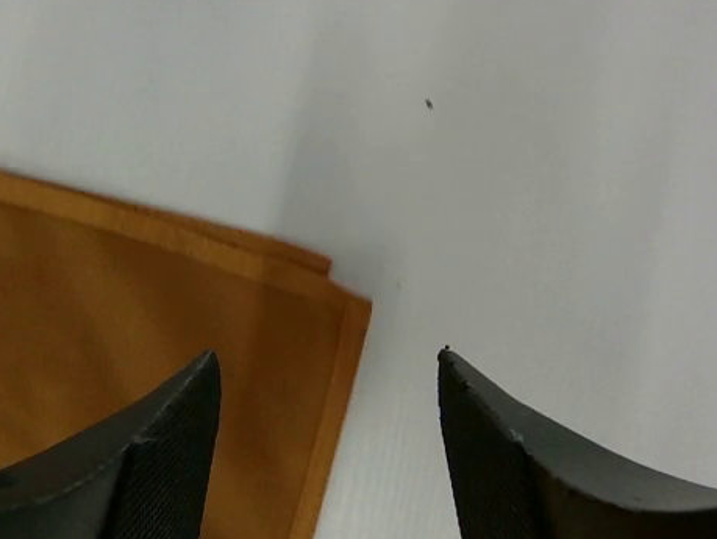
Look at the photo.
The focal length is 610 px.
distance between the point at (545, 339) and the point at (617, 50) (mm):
117
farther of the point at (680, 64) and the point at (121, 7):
point at (680, 64)
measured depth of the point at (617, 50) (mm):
243
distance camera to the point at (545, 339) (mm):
241
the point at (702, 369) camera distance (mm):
263
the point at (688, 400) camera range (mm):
262
